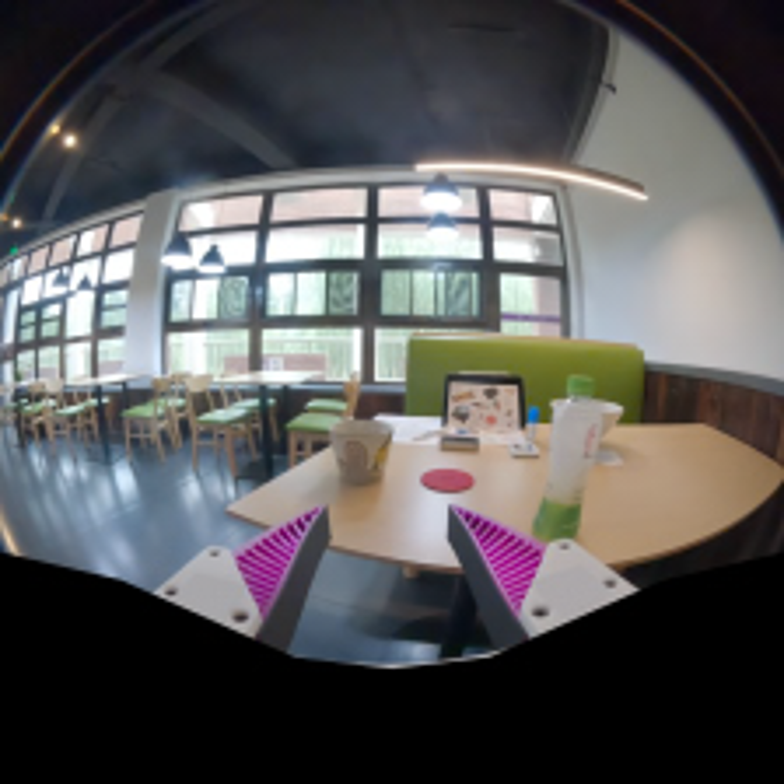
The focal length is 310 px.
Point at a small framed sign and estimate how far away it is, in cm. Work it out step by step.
Pixel: (470, 400)
Opposite edges: (446, 402), (523, 402)
Span in pixels = 523 - 446 = 77 px
Actual span ≈ 22.2 cm
Distance = focal length × actual span / span in pixels = 310 × 22.2 / 77 = 89.4 cm
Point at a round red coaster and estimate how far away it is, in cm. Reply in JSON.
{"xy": [446, 481], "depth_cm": 47.4}
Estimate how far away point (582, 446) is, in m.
0.27
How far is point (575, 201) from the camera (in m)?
2.13
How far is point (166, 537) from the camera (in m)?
1.16
